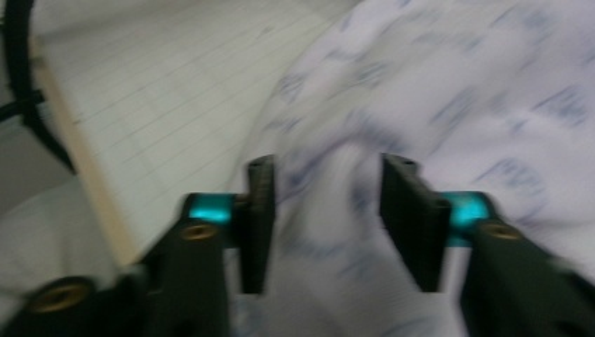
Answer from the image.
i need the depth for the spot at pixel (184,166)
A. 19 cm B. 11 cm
A. 19 cm
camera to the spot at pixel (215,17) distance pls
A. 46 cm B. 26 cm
B. 26 cm
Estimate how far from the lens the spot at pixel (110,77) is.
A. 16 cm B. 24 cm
B. 24 cm
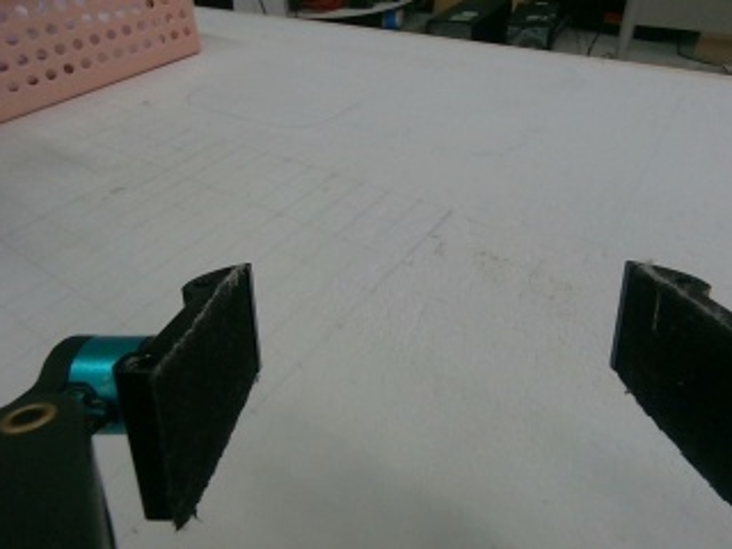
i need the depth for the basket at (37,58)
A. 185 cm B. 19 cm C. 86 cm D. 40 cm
D. 40 cm
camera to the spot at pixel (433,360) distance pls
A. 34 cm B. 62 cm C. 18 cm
C. 18 cm
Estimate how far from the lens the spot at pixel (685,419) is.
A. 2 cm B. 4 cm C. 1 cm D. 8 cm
D. 8 cm
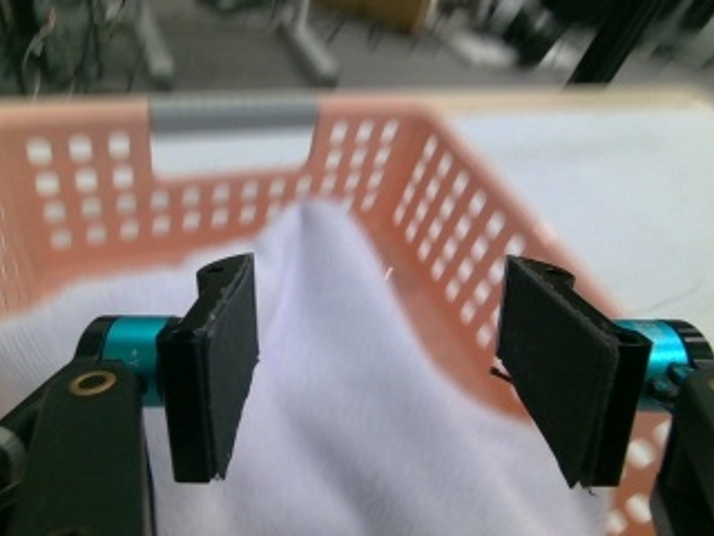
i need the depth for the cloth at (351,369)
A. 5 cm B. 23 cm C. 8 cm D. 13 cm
B. 23 cm
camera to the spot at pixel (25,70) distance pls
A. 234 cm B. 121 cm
B. 121 cm
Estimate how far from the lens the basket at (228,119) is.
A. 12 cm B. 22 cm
B. 22 cm
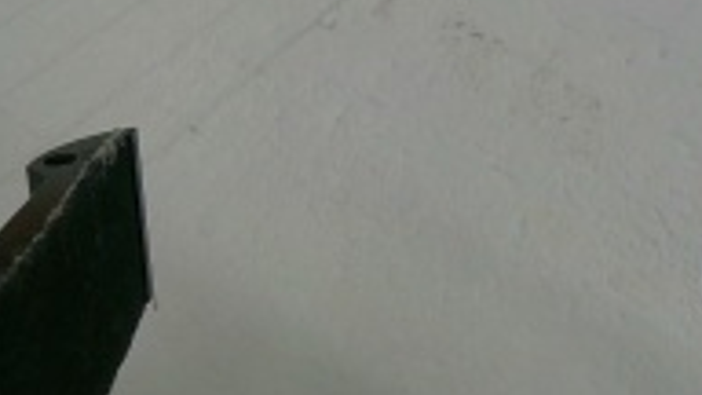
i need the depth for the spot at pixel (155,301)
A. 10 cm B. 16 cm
B. 16 cm
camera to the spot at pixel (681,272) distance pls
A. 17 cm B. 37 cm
A. 17 cm
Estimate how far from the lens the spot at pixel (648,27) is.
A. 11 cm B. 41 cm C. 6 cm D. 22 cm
D. 22 cm
